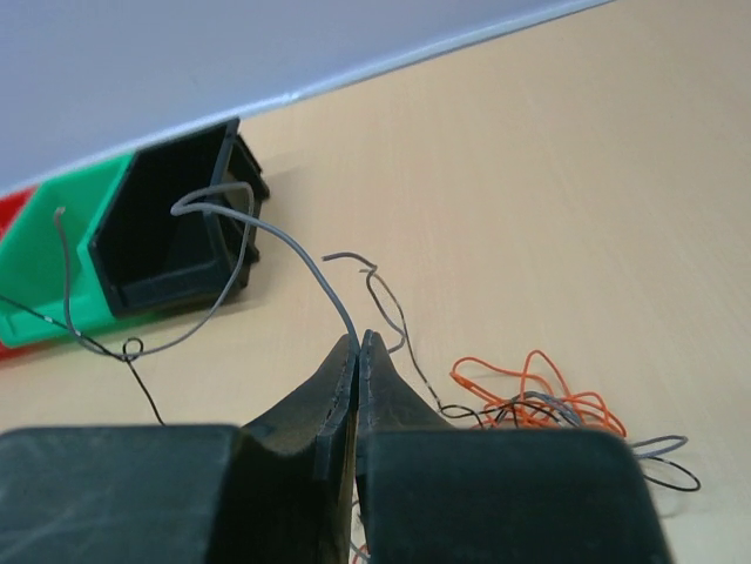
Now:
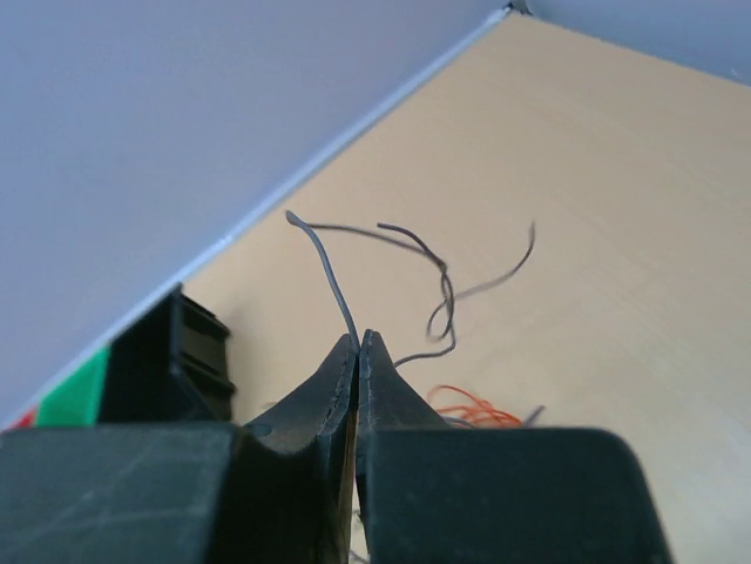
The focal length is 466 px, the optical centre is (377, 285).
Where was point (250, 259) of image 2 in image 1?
[316, 125]
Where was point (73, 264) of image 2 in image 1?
[122, 52]
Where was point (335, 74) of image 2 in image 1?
out of view
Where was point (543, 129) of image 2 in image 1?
[725, 112]
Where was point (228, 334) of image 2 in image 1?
[267, 196]
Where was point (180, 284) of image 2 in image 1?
[236, 118]
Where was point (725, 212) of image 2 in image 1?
out of view
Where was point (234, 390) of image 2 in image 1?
[256, 257]
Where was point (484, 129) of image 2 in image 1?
[646, 86]
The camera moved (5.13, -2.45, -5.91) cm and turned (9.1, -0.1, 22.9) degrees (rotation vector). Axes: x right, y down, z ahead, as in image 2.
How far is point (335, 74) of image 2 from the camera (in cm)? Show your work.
In image 1: out of view, so can't triangulate
Depth by eye ≈ 63.1 cm
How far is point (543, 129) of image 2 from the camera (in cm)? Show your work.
In image 1: (725, 112)
Lens distortion: small
Corrected for the turn = (725, 112) rotated by (-9.1, 0.1, -22.9) degrees = (629, 78)
Disparity in x = 629 − 543 = 86 px
Pixels from centre = 629 − 377 = 252 px
Depth = (focal length × move right − pixels from centre × move ahead) / disparity = (466 × 5.13 − 252 × (-5.91)) / 86 = (2390.58 − (-1489.32)) / 86 = 3879.9 / 86 = 45.1 cm
